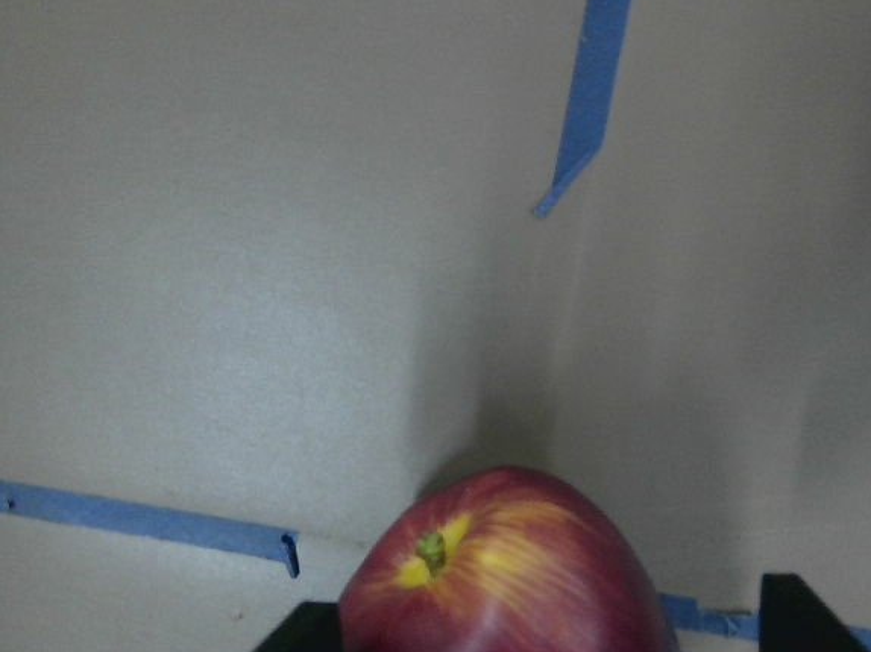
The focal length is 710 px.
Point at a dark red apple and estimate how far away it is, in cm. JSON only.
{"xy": [504, 593], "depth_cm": 13.1}
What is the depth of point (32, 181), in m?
0.18
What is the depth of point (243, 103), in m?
0.17
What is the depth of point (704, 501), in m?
0.18
